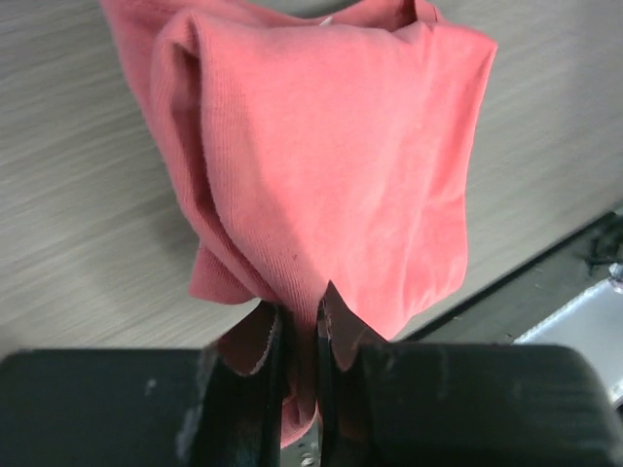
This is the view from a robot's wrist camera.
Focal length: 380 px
please estimate depth for the spot at pixel [23, 61]
16.6cm, roughly.

need distance the spot at pixel [238, 254] to the spot at pixel [159, 206]
Around 12.0cm.

Between the spot at pixel [76, 270] and the spot at pixel [521, 112], which is further from where the shot was taken?
The spot at pixel [521, 112] is further.

How far from the camera would you say the spot at pixel [159, 206] is?
The spot at pixel [159, 206] sits about 21.8cm away.

Which lies at the greater depth: the spot at pixel [40, 152] or the spot at pixel [238, 254]?
The spot at pixel [40, 152] is the farther one.

Depth of the spot at pixel [265, 443] from the viewer?
About 6.2cm.

